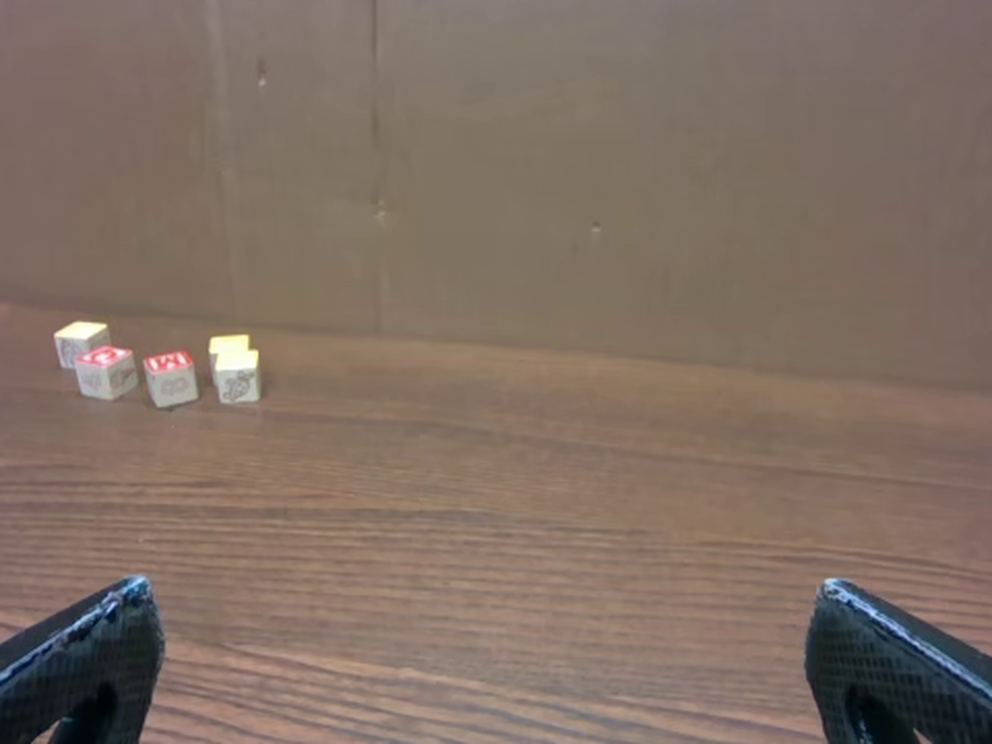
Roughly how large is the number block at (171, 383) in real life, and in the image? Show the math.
Actual span ≈ 3.7 cm
Endpoints: (167, 354), (175, 403)
Span in the image = √((175 − 167)² + (403 − 354)²) = 50 px
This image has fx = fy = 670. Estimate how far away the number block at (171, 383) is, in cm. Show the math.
Distance = focal length × actual span / span in the image = 670 × 3.7 / 50 = 49.6 cm
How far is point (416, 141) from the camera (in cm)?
56.4
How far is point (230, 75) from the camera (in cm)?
56.0
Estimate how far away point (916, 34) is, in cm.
48.0
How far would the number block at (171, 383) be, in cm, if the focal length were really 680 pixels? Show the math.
Distance = focal length × actual span / span in the image = 680 × 3.7 / 50 = 50.3 cm
